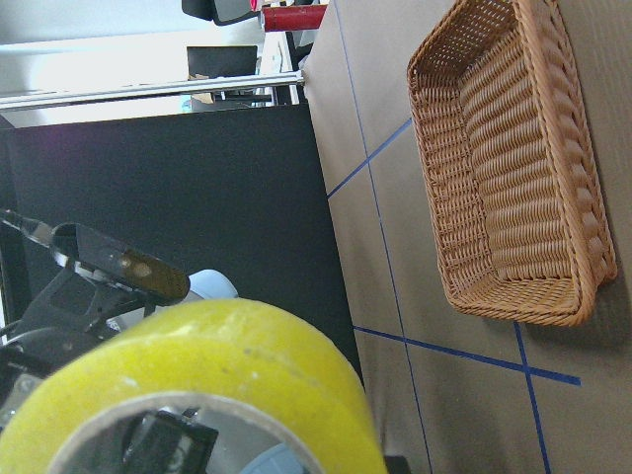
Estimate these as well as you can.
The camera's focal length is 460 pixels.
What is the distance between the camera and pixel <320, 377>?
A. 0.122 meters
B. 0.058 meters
A

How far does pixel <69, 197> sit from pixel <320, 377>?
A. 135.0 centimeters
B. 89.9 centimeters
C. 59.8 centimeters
A

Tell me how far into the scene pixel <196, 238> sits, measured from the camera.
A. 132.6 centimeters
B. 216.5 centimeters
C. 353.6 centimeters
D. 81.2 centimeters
A

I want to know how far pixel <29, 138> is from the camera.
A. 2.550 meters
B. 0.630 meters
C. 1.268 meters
C

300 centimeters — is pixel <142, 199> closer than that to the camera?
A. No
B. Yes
B

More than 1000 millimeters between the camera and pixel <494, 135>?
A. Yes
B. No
B

